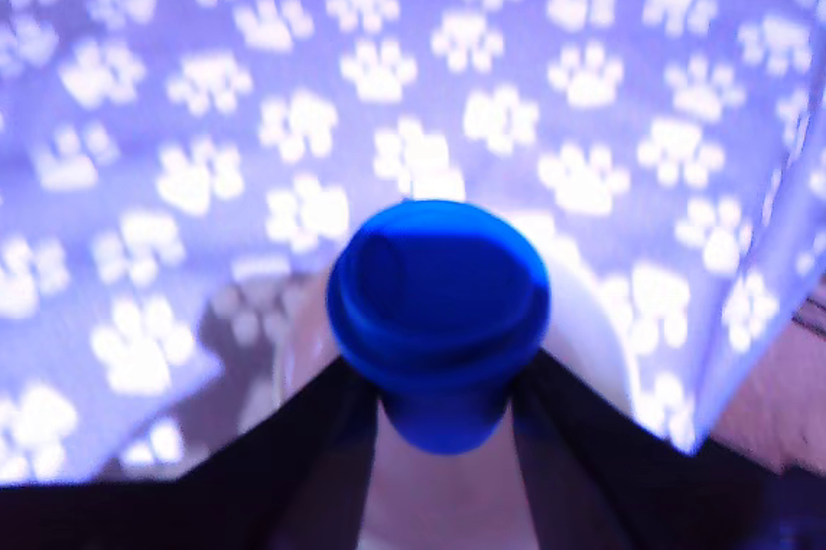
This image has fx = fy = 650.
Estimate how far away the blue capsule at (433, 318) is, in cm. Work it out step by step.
Physical size ≈ 3.0 cm
Edges: (335, 264), (521, 367)
Size in pixels = √((521 - 335)² + (367 - 264)²) = 213 px
Distance = focal length × physical size / size in pixels = 650 × 3.0 / 213 = 9.2 cm
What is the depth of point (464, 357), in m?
0.09
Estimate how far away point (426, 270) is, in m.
0.10
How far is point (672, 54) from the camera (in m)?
0.29
